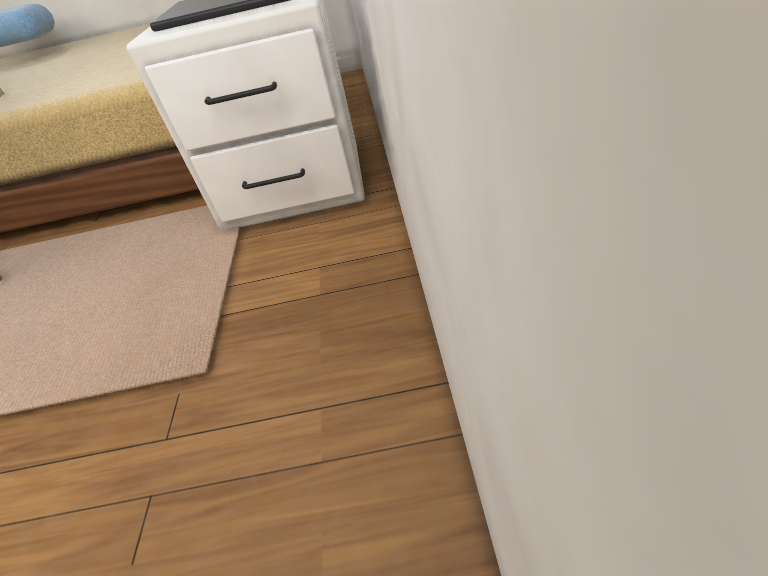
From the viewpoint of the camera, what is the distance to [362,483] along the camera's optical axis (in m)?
0.88

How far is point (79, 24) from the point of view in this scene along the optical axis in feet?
8.54

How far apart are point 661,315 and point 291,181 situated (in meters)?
1.52

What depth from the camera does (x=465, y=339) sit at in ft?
1.79

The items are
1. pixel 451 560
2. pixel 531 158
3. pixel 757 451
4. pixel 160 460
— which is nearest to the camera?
pixel 757 451

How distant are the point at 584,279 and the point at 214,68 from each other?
1.40 metres

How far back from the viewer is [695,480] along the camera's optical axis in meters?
0.12

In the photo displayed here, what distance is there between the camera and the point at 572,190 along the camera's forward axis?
0.16 m

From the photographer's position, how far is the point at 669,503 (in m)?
0.14

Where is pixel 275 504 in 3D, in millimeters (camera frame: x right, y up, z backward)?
(-215, -428, -875)

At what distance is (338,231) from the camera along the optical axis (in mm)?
1538

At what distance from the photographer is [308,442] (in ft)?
3.16

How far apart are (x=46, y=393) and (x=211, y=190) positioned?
30.43 inches

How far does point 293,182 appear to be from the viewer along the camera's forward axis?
154.5 centimetres

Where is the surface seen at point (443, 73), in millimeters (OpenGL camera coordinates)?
(46, 166, -342)

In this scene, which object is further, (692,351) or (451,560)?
(451,560)

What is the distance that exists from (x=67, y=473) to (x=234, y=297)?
595 millimetres

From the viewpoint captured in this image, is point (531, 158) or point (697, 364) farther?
point (531, 158)

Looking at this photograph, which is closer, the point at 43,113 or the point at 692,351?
the point at 692,351

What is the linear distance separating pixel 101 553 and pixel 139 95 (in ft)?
4.84

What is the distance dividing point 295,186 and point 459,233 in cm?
123.2

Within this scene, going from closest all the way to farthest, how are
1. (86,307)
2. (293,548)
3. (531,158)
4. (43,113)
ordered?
(531,158) < (293,548) < (86,307) < (43,113)

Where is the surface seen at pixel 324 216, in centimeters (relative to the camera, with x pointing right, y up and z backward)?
(-21.9, 26.3, -162.5)
